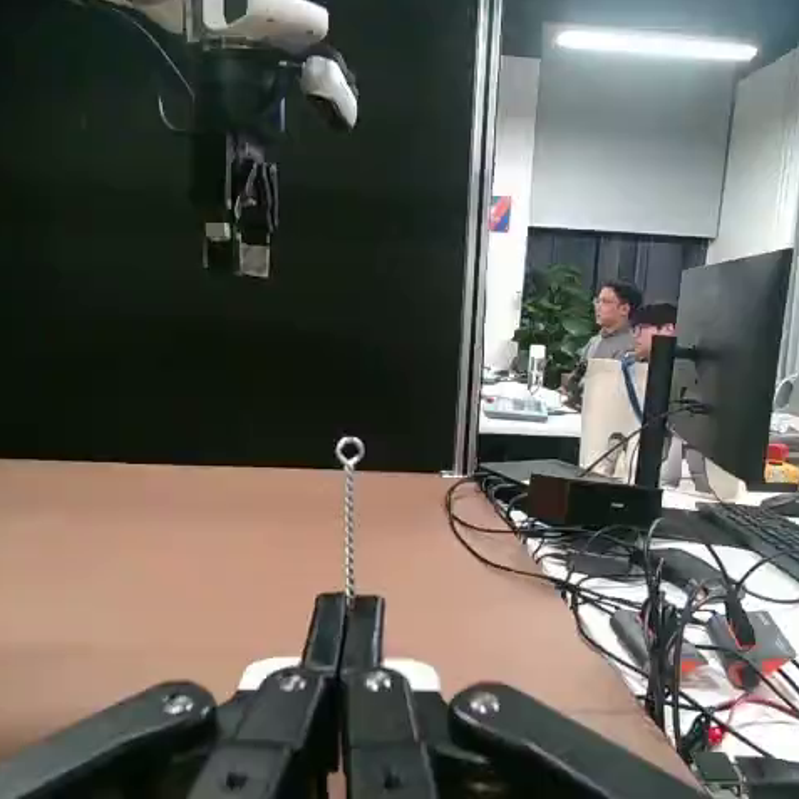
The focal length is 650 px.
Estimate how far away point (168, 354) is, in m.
1.311
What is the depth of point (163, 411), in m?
1.328
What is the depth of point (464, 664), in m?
0.638
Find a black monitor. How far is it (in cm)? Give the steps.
Location: (731, 309)
Edge pixels: (712, 460), (738, 260)
Apparent span = sqrt((738 - 712)**2 + (460 - 260)**2) = 202 px
True span ~ 31.0 cm
Distance = focal length * true span / apparent span = 650 * 31.0 / 202 = 99.8 cm
